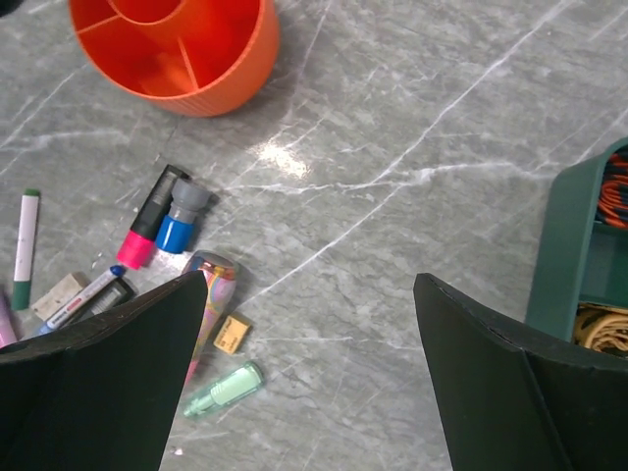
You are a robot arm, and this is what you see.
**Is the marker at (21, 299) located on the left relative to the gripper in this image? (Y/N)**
Y

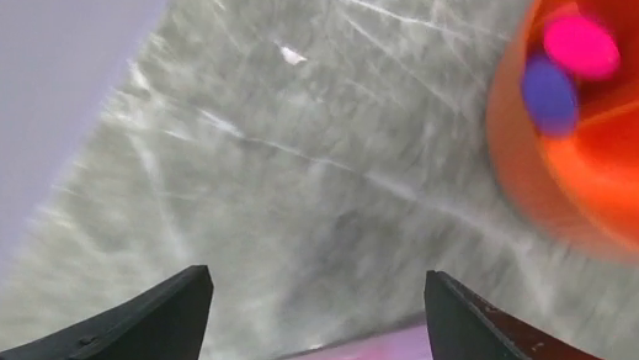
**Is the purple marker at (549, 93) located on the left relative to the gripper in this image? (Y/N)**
N

